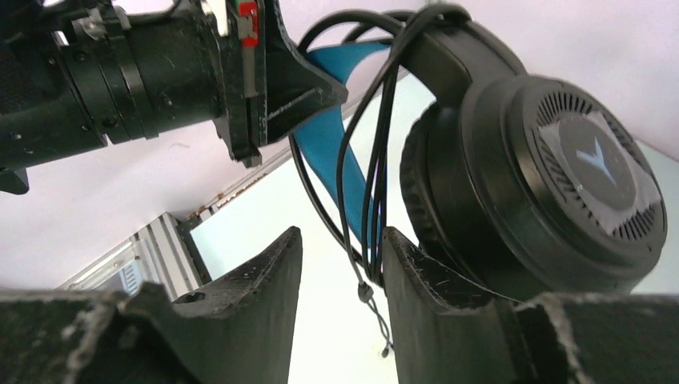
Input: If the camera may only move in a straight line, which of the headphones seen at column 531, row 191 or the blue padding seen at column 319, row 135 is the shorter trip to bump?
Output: the headphones
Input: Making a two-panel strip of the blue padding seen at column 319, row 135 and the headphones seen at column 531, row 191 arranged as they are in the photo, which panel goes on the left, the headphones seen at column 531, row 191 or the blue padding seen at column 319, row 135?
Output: the blue padding
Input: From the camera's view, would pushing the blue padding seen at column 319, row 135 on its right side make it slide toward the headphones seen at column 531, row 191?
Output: no
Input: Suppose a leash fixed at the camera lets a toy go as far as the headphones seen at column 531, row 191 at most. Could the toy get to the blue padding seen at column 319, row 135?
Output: no
